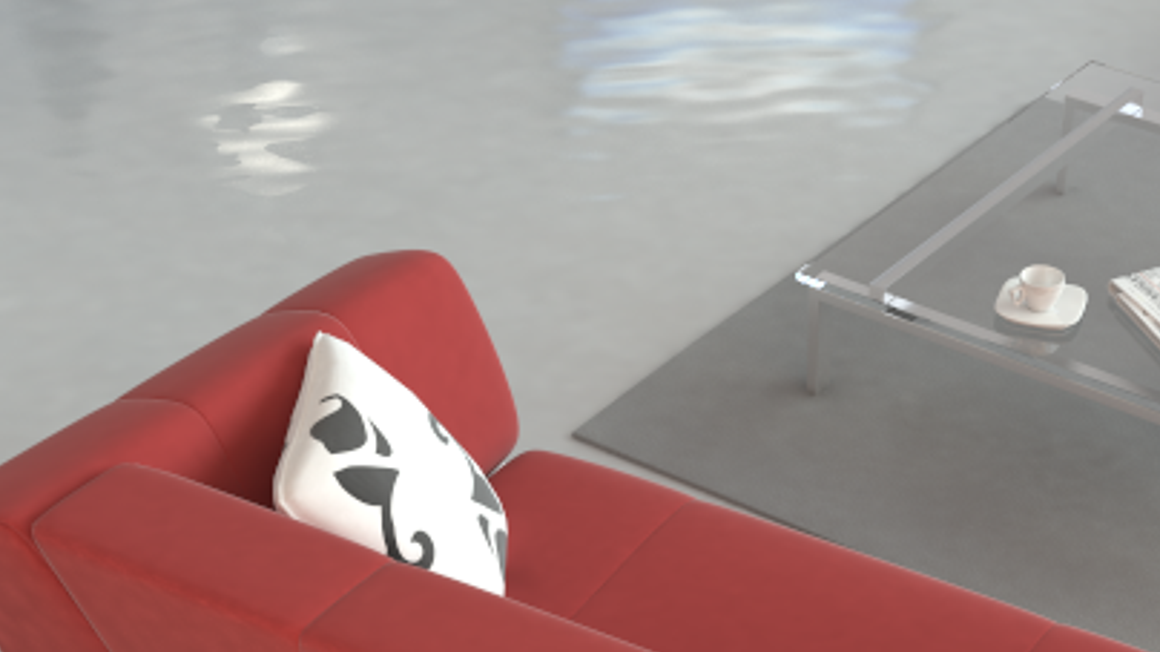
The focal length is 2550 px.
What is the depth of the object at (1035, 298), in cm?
444.8
